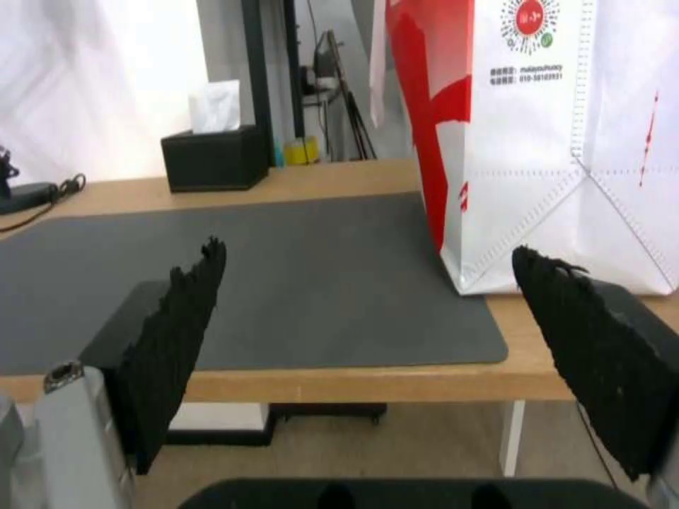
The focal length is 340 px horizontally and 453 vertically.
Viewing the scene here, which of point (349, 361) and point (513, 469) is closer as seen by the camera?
point (349, 361)

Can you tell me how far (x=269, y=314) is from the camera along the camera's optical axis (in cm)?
38.0

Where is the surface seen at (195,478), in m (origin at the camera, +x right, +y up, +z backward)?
(-0.496, -0.573, -1.190)

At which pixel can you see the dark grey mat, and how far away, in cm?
(283, 284), 42.9 cm

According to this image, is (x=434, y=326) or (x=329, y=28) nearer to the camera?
(x=434, y=326)

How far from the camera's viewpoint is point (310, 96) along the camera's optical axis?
1999 mm

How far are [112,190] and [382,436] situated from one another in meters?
1.03

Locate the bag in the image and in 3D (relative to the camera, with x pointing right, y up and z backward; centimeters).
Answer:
(565,142), at (20.2, 7.7, -30.6)

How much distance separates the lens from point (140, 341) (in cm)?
7.8

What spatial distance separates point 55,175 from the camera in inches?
39.67

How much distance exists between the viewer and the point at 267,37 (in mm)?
1092

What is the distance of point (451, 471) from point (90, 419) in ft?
4.10

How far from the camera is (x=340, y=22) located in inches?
112.52

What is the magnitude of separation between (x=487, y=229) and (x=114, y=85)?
3.264 ft

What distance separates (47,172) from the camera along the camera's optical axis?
1.01 metres

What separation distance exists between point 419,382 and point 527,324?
117 millimetres

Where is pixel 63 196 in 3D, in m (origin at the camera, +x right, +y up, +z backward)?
(-0.697, 0.114, -0.868)

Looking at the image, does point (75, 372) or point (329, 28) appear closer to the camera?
point (75, 372)

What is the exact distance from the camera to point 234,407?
1.25m
